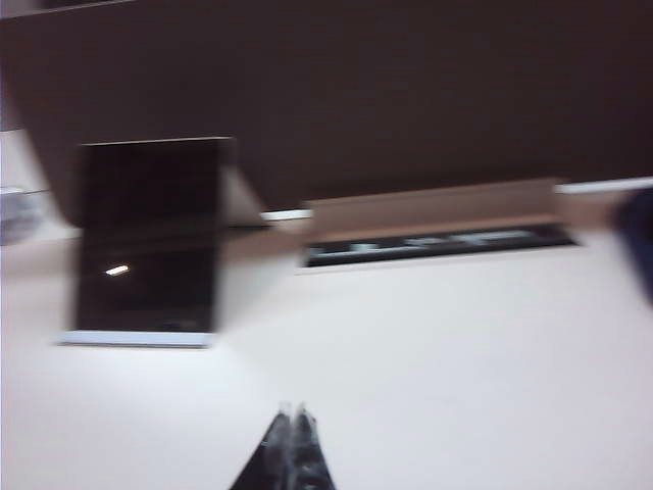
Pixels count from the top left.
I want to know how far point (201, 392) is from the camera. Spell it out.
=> four hundred seventy-four millimetres
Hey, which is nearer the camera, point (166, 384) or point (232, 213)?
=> point (166, 384)
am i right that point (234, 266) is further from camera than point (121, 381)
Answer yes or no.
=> yes
